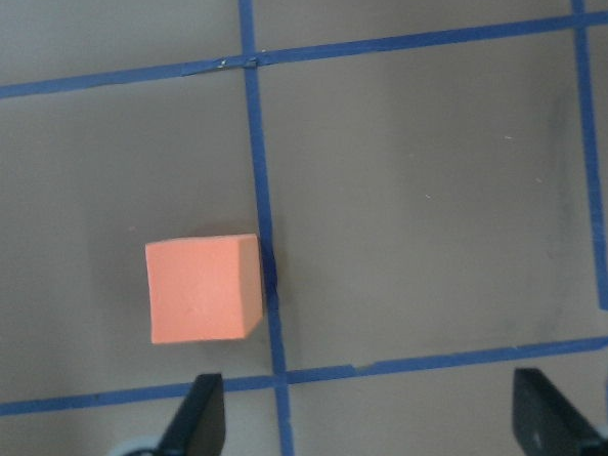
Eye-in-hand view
Q: Please give the three-axis offset from the jaws to the orange block. [centimeters] Count right and up and forward as positive.
A: [-9.0, 0.3, 12.9]
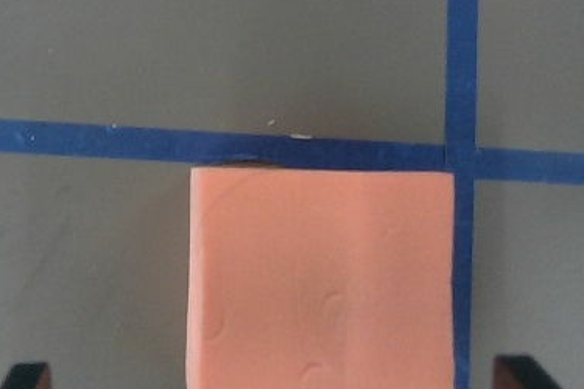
Q: Please give the three-axis offset from the jaws to the orange block. [centimeters] Positive means right and up and forward.
A: [1.2, 0.9, 0.1]
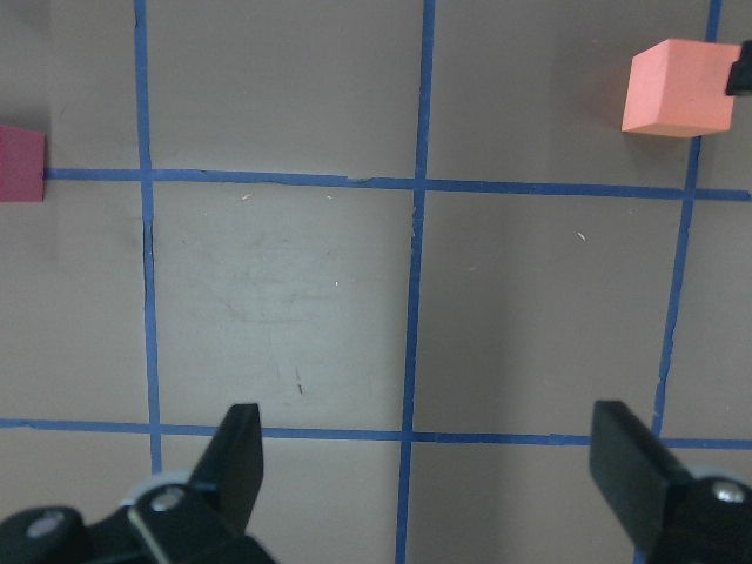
Q: Please give the three-axis offset from the jaws to the pink block located at (677,99). [centimeters] Use signs: + is right and up and forward.
A: [20.2, 11.9, 29.0]
